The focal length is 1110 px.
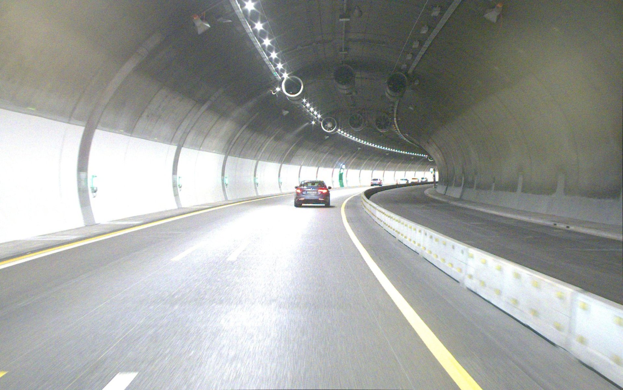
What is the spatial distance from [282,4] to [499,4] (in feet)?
26.8

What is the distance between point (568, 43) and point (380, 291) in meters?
22.2

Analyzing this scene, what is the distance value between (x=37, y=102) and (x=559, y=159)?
2603 centimetres

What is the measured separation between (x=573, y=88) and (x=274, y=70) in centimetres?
2238

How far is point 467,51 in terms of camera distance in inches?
1897

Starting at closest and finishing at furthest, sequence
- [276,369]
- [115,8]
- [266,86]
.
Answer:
[276,369]
[115,8]
[266,86]

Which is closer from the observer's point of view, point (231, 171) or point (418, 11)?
point (418, 11)

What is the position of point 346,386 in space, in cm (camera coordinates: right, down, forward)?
(27, 141, 812)

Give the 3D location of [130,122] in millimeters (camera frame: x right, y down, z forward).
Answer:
(-6210, -2355, 38642)

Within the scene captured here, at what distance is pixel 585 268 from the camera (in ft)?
62.9

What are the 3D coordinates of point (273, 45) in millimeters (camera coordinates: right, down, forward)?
(-1596, -6452, 49735)

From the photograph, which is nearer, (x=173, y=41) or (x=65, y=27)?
(x=65, y=27)

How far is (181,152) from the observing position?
5282 cm

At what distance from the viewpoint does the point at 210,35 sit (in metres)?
39.2

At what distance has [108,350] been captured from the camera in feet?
31.7

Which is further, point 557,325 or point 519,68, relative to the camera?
point 519,68

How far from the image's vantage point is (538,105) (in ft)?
152

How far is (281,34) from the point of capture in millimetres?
47610

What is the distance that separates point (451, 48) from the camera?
49489 millimetres

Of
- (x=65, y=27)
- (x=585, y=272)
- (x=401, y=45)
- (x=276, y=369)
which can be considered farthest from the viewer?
(x=401, y=45)

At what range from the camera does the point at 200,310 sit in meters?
12.8

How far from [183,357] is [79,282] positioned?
6.84 m

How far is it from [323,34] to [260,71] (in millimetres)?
5740
